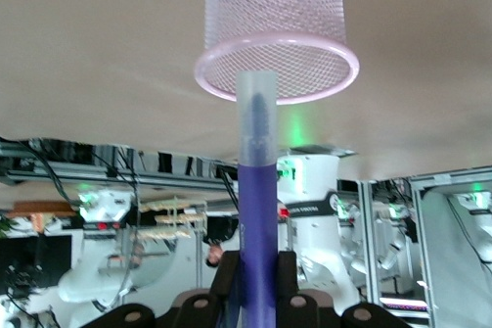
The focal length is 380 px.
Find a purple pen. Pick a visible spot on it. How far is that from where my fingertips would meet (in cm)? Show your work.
Where the fingertips would meet: at (258, 273), depth ~ 16.4 cm
Purple pen: at (256, 214), depth ~ 14.6 cm
Forward = object depth - fingertip depth = 14.6 - 16.4 = -1.8 cm
Right of the fingertips ~ 0.1 cm
Down from the fingertips ~ -2.9 cm
Straight-line distance = sqrt(forward**2 + right**2 + down**2) = sqrt((-1.8)**2 + 0.1**2 + (-2.9)**2) = 3.4 cm
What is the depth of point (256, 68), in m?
0.222
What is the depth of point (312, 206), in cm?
83.4
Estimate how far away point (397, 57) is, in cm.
41.5
